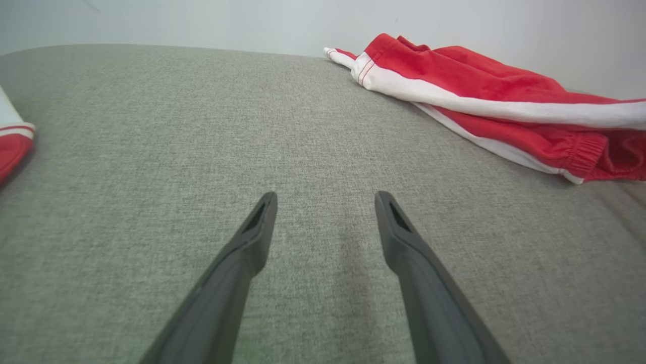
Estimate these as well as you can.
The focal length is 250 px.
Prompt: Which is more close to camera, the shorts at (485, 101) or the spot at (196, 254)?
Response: the spot at (196, 254)

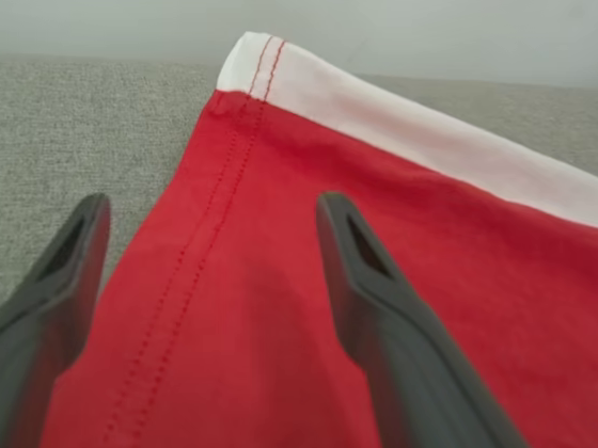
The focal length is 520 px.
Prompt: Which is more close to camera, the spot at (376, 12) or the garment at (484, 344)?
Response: the garment at (484, 344)

